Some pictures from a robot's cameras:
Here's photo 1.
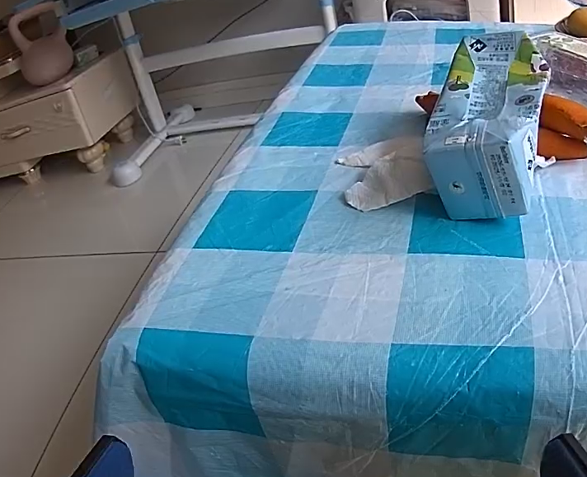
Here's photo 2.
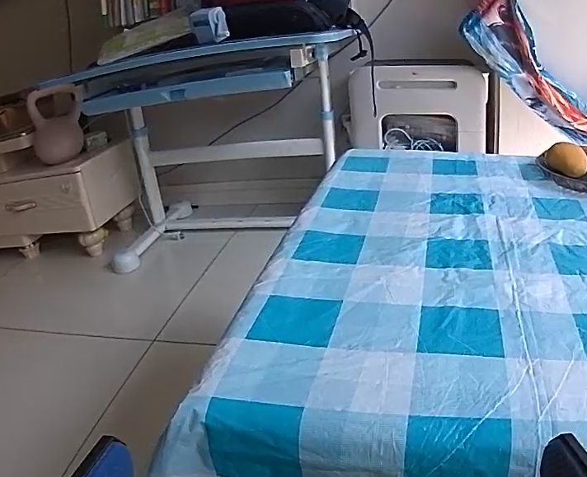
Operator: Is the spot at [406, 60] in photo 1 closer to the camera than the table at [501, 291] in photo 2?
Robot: nope
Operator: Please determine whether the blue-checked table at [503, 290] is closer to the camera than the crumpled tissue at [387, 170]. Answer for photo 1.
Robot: yep
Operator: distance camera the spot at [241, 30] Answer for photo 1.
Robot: 57.4 in
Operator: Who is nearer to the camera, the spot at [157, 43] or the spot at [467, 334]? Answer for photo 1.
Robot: the spot at [467, 334]
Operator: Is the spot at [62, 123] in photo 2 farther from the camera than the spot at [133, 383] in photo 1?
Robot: yep
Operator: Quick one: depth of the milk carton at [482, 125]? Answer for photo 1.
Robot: 8.4 in
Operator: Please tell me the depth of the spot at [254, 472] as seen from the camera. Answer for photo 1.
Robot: 8.8 in
